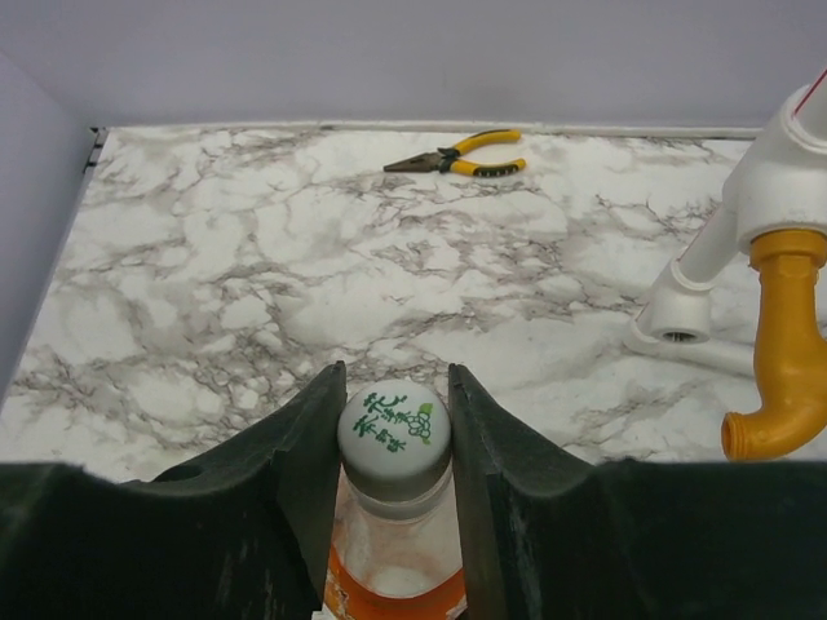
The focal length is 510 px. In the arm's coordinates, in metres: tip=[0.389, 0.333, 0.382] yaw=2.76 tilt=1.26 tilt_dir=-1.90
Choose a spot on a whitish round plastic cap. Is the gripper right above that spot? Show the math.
Whitish round plastic cap: at (394, 425)
Spot straight below the gripper: (473, 476)
Error right in the picture ≈ 0.003 m
Error up in the picture ≈ -0.016 m, after correcting for the viewing angle (in raw pixels, the point is above the landing spot)
Picture right, in the arm's axes = (cos(yaw), sin(yaw)) = (cos(2.76), sin(2.76)) = (-0.928, 0.372)
Picture up, in the arm's axes = (-sin(yaw), cos(yaw)) = (-0.372, -0.928)
Move = error right × picture right + error up × picture up = 0.003 × (-0.928, 0.372) + (-0.016) × (-0.372, -0.928) = (0.003, 0.016) m
New position = tip + move = (0.389, 0.333) + (0.003, 0.016) = (0.392, 0.349) m
Distance to move = √(0.003² + 0.016²) = 0.016 m
Lined up (within 0.02 m)? 0.016 < 0.02, so yes
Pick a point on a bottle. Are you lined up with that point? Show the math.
Bottle: at (394, 549)
Spot straight below the gripper: (473, 476)
Error right in the picture ≈ -0.003 m
Error up in the picture ≈ -0.046 m
Picture right, in the arm's axes = (cos(yaw), sin(yaw)) = (cos(2.76), sin(2.76)) = (-0.928, 0.372)
Picture up, in the arm's axes = (-sin(yaw), cos(yaw)) = (-0.372, -0.928)
Move = error right × picture right + error up × picture up = -0.003 × (-0.928, 0.372) + (-0.046) × (-0.372, -0.928) = (0.020, 0.042) m
New position = tip + move = (0.389, 0.333) + (0.020, 0.042) = (0.409, 0.375) m
Distance to move = √(0.020² + 0.042²) = 0.047 m
Lined up (within 0.02 m)? 0.047 ≥ 0.02, so no
